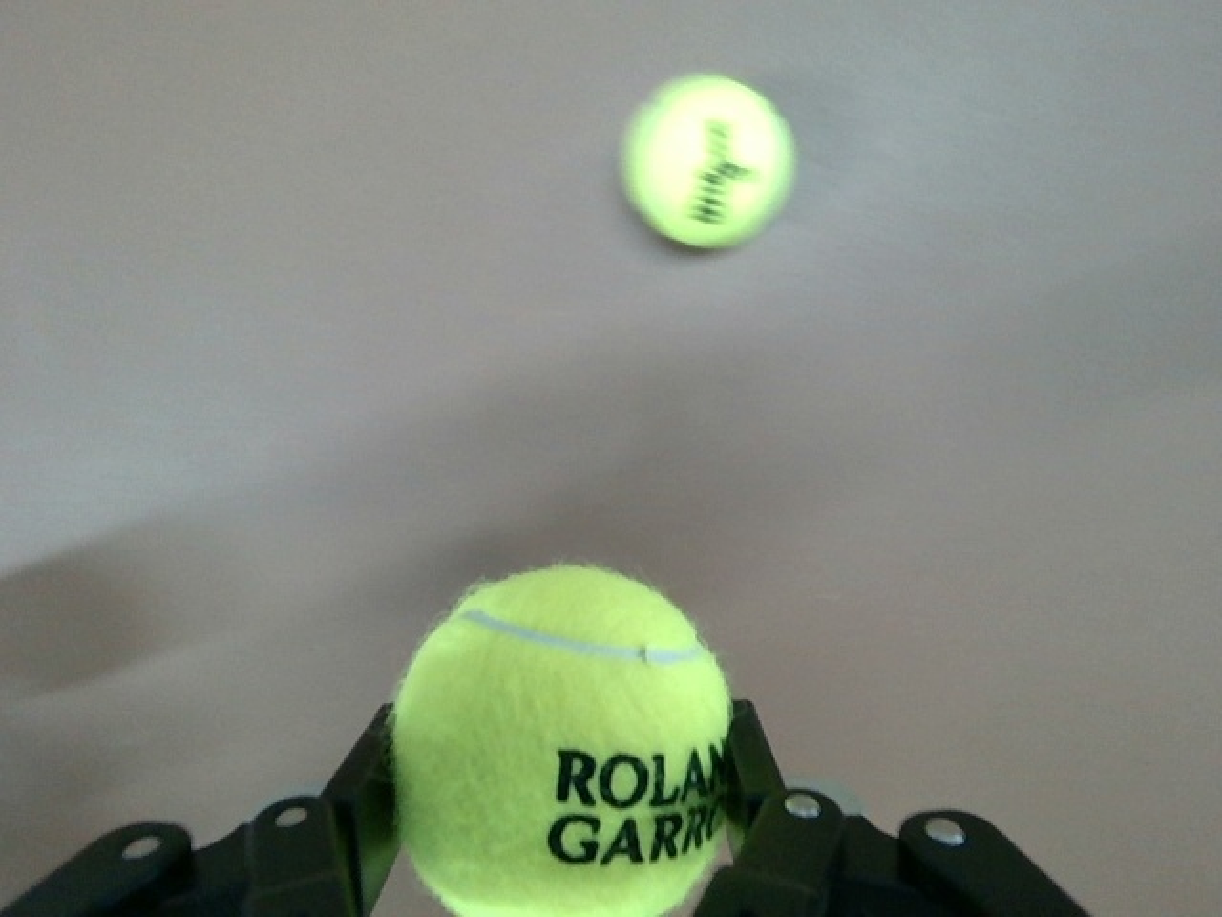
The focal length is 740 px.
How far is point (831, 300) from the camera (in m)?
0.367
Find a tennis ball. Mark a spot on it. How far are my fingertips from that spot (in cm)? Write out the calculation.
Where the fingertips would meet: pixel (566, 730), depth ~ 16.4 cm
Tennis ball: pixel (562, 707), depth ~ 12.5 cm
Ahead = object depth - fingertip depth = 12.5 - 16.4 = -3.9 cm
Right of the fingertips ~ 0.2 cm
Down from the fingertips ~ -1.8 cm
Distance = sqrt(ahead**2 + right**2 + down**2) = sqrt((-3.9)**2 + 0.2**2 + (-1.8)**2) = 4.3 cm
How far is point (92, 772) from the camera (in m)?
0.477
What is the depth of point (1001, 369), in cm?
36.6
